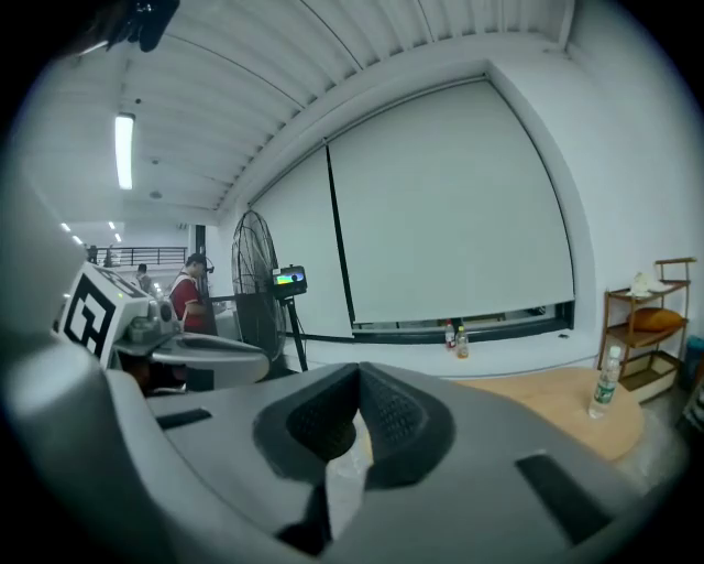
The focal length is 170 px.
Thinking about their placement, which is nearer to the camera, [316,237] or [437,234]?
[437,234]

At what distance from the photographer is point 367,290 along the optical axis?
1403mm

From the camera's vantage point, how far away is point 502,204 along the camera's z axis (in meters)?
0.851

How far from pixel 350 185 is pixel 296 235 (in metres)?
0.815

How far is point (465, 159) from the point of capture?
3.024 ft

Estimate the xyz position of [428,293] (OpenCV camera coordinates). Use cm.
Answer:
(52.0, 8.7, 116.0)

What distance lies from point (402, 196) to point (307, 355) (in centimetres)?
171.0

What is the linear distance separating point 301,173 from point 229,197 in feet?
5.598

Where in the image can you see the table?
[550, 402]

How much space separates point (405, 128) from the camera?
1.101 meters

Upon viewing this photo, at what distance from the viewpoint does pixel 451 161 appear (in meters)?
0.976

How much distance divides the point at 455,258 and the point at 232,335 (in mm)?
2006

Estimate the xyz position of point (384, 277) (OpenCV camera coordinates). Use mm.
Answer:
(219, -36, 1320)

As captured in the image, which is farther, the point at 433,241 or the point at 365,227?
the point at 365,227

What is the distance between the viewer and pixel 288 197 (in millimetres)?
1835

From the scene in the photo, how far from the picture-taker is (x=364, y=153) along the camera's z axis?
1308 mm

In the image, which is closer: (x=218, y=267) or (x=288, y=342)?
(x=288, y=342)

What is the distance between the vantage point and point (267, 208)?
2.076m
